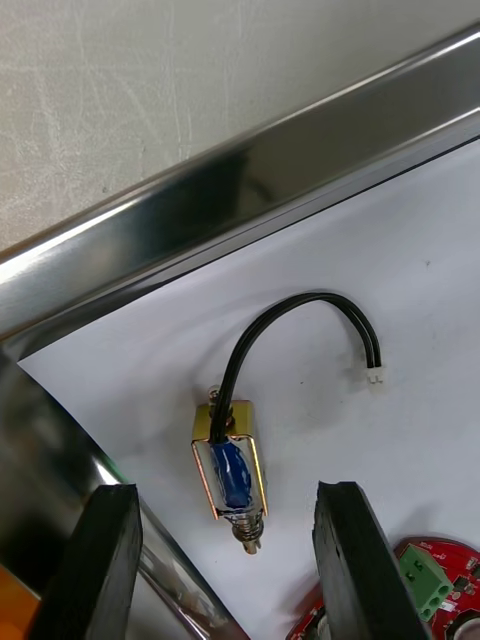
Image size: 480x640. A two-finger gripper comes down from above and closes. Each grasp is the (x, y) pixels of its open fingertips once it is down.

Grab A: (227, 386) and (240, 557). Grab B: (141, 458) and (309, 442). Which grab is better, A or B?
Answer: B

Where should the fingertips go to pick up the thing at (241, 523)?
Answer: [[149, 454], [301, 442]]

